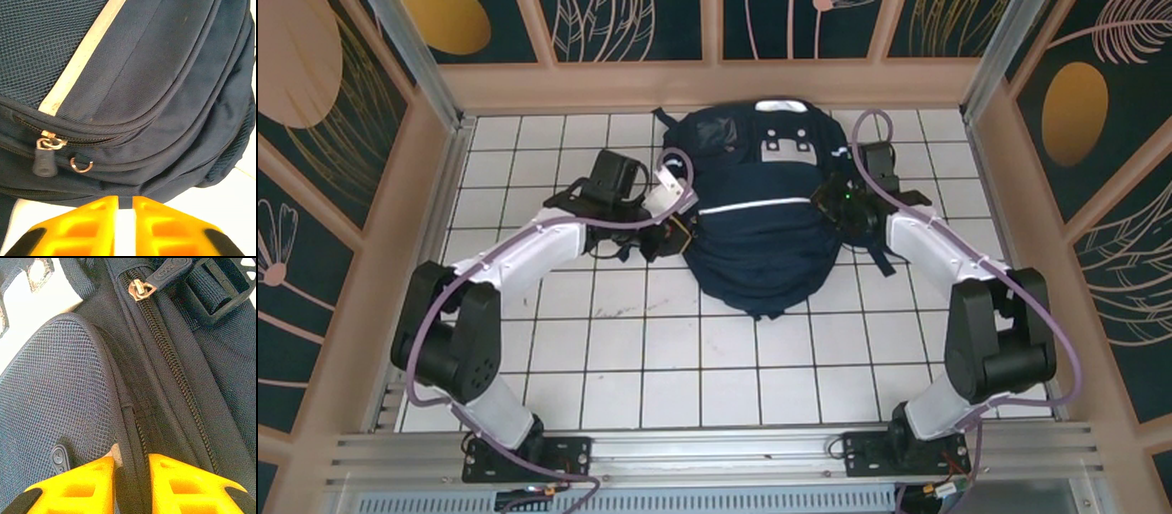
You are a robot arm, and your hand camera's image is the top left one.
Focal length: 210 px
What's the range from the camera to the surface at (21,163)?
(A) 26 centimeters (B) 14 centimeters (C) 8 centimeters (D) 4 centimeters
B
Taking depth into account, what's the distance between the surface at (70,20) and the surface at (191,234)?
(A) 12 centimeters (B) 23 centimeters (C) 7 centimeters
A
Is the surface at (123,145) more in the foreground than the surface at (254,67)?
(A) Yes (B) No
A
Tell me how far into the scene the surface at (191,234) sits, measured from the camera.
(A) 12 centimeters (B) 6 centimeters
B
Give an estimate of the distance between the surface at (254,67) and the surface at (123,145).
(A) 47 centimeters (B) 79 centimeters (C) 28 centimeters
C
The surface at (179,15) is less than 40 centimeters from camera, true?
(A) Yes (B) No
A
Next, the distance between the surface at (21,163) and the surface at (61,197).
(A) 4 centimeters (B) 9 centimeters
A
